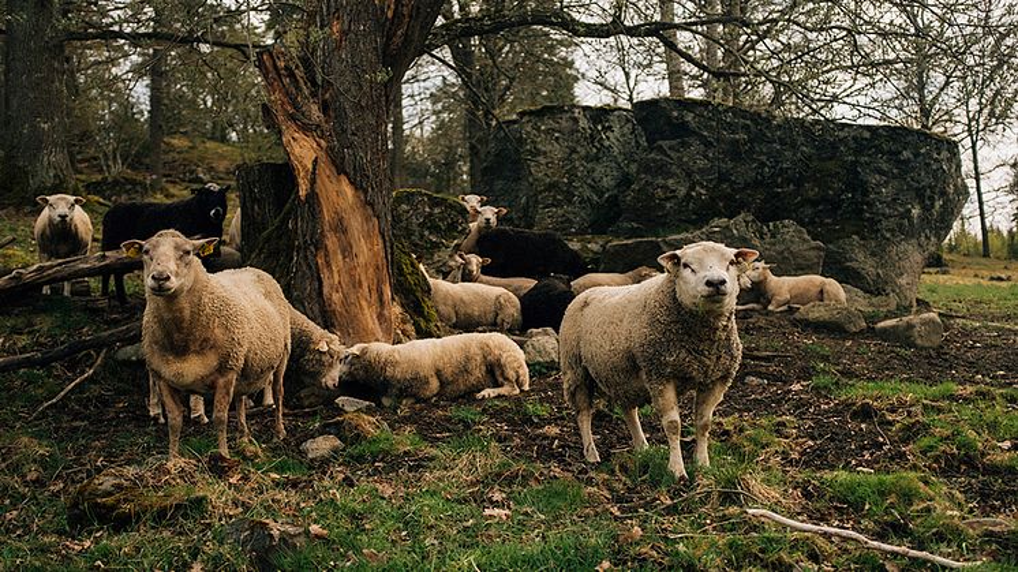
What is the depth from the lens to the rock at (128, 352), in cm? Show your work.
Edges: (114, 358), (143, 351)
Actual span across the view ≈ 32.1 cm
Span in pixels = √((143 - 114)² + (358 - 351)²) = 30 px
Focal length ≈ 900 px
Depth = focal length · actual span / span in pixels = 900 · 32.1 / 30 = 963.0 cm
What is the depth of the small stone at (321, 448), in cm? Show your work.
Edges: (302, 453), (341, 441)
Actual span across the view ≈ 33.7 cm
Span in pixels = √((341 - 302)² + (453 - 441)²) = 41 px
Depth = focal length · actual span / span in pixels = 900 · 33.7 / 41 = 739.8 cm
